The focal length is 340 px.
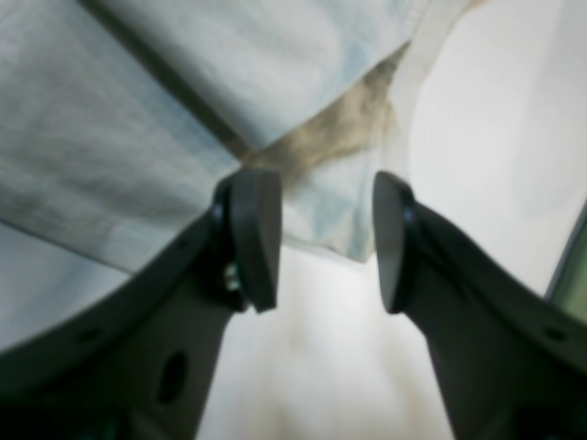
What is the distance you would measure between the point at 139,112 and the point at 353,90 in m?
0.10

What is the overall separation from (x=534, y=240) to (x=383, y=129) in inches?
5.45

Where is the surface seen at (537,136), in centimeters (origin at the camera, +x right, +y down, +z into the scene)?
(15.5, -5.3, 19.9)

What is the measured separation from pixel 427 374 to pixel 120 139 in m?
0.21

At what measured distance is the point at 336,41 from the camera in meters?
0.15

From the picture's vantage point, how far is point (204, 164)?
151mm

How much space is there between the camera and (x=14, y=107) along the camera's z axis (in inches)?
5.05

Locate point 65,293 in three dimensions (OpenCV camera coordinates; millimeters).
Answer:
(-91, 30, 144)

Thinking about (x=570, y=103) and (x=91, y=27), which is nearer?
(x=91, y=27)

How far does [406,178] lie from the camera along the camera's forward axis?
178 millimetres

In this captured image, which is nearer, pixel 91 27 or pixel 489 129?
pixel 91 27

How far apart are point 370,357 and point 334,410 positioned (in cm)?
3.6

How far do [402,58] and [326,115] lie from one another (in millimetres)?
51

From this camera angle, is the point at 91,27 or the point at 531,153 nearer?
the point at 91,27

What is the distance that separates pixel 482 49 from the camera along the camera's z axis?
17.9 cm

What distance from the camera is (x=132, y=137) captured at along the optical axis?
141 mm

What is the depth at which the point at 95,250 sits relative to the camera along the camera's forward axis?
5.68 inches

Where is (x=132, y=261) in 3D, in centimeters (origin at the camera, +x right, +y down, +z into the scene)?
(-6.8, 1.8, 14.9)

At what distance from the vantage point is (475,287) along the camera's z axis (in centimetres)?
6.2

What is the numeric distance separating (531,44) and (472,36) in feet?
0.15

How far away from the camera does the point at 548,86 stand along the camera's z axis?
0.20m
